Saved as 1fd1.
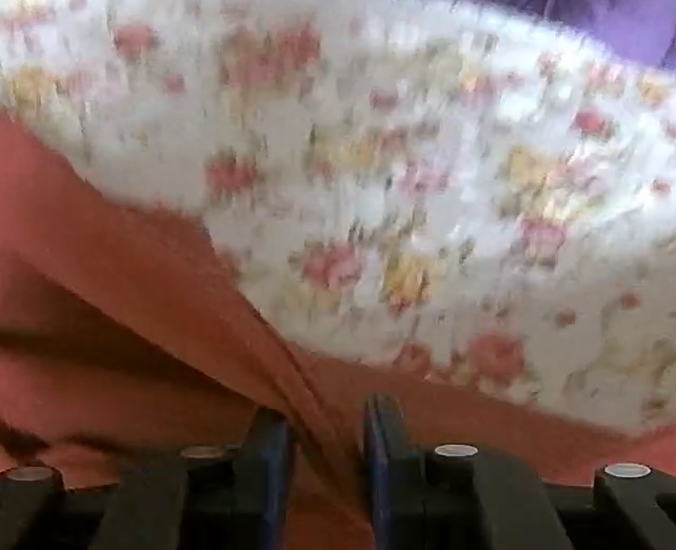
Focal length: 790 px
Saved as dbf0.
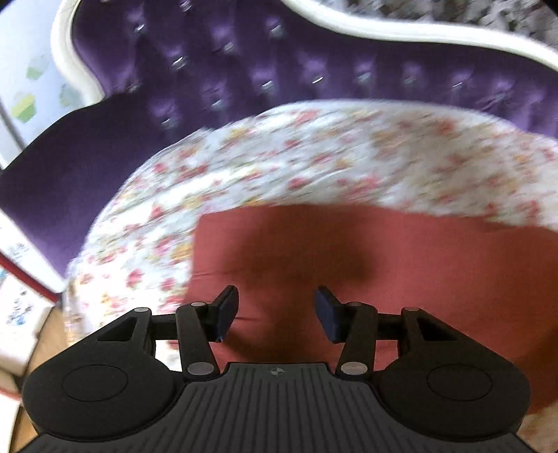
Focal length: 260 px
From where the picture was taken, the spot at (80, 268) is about thirty-three centimetres away.
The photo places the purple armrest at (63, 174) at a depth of thirty-one centimetres.
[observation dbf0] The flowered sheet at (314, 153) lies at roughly thirty-five centimetres from the camera.
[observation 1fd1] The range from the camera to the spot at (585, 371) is thirty centimetres.
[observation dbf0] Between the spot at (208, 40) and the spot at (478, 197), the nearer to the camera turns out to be the spot at (478, 197).
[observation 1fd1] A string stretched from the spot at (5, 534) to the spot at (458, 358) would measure twenty-three centimetres.
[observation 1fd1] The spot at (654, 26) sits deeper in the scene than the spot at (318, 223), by twelve centimetres.
